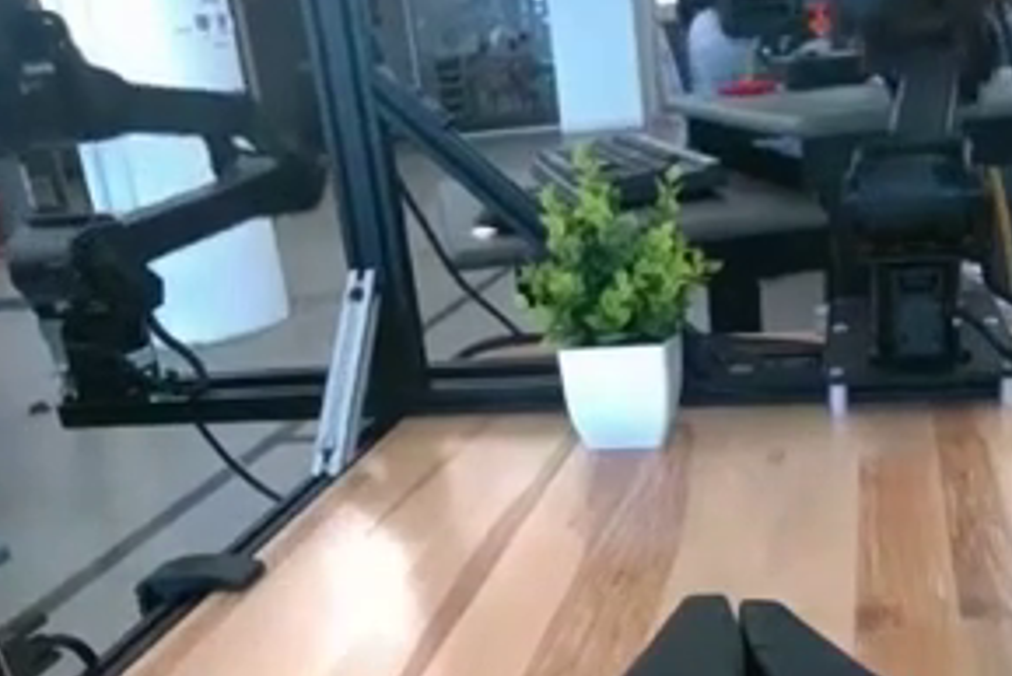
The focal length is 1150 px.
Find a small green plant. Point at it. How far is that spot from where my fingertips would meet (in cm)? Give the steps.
Where the fingertips would meet: pixel (739, 648), depth ≈ 10.9 cm
Small green plant: pixel (614, 274), depth ≈ 65.8 cm
Ahead = object depth - fingertip depth = 65.8 - 10.9 = 54.9 cm
Right of the fingertips ≈ -1.8 cm
Down from the fingertips ≈ -12.1 cm
Straight-line distance = sqrt(ahead^2 + right^2 + down^2) = sqrt(54.9^2 + (-1.8)^2 + (-12.1)^2) = 56.2 cm
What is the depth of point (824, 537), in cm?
56.1
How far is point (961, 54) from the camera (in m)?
0.686
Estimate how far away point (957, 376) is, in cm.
71.6
